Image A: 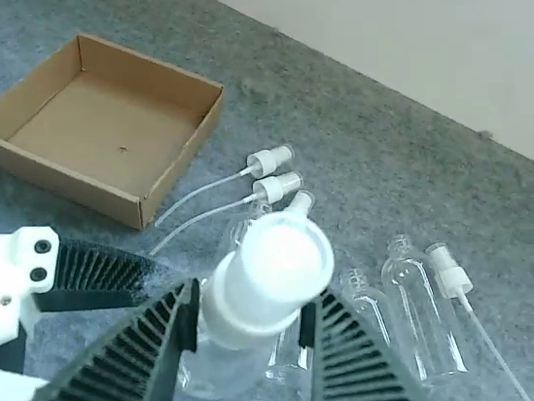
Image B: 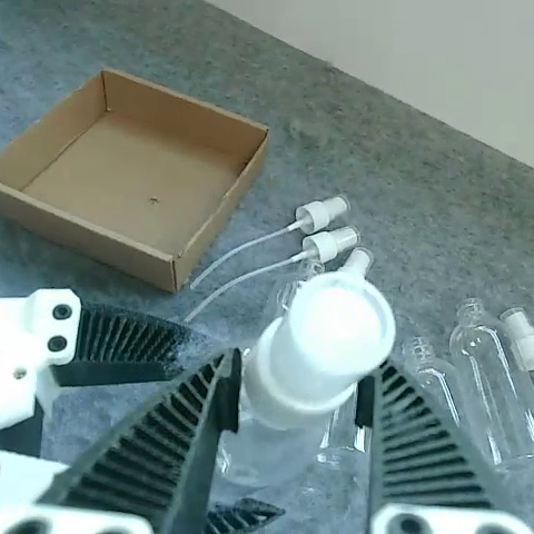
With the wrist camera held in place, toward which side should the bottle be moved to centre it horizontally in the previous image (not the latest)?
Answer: left
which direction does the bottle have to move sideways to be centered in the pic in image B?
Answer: left
